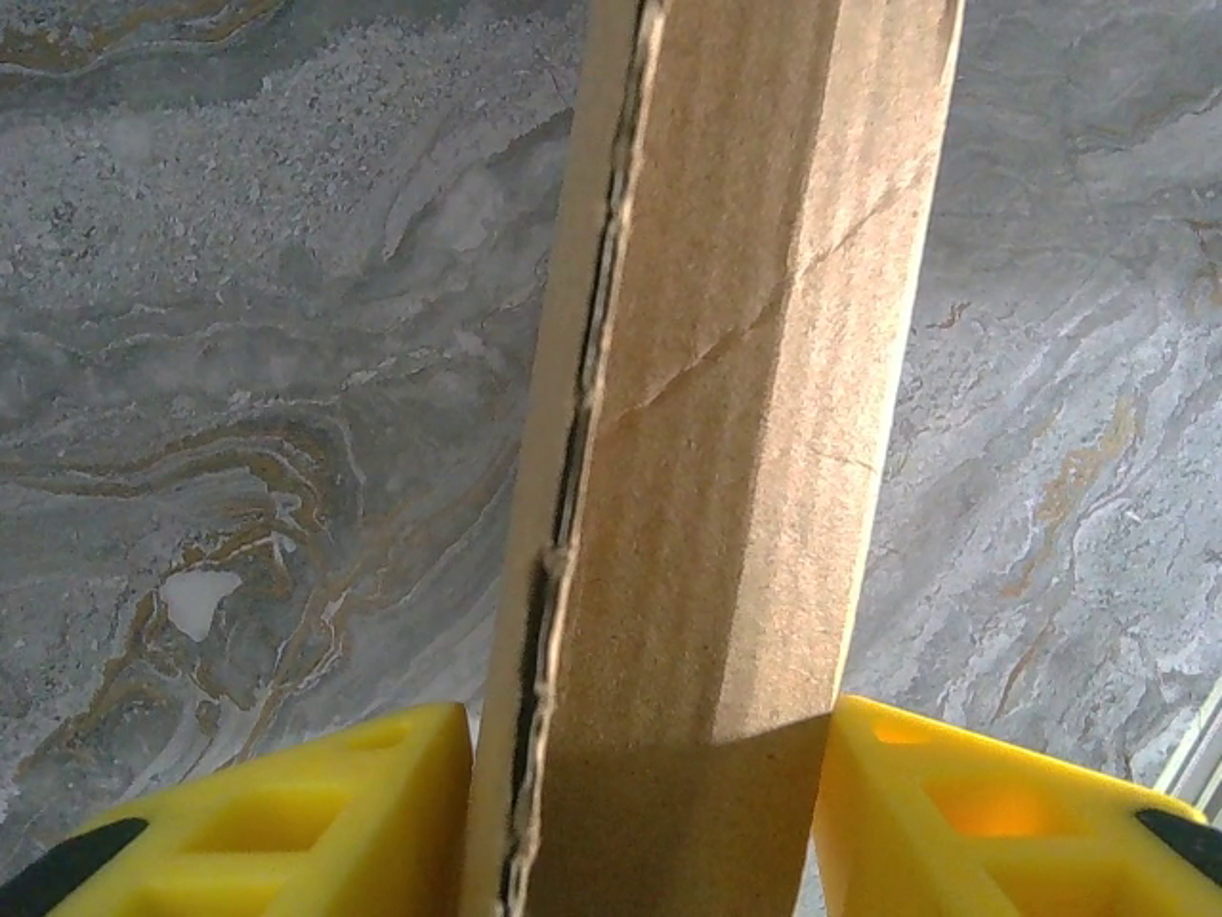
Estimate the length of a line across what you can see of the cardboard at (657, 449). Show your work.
Actual size ≈ 3.7 cm
Edge pixels: (528, 428), (876, 485)
Size in the image = sqrt((876 - 528)^2 + (485 - 428)^2) = 353 px
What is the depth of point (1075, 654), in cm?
24.3
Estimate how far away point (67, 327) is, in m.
0.202
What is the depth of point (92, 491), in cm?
20.4
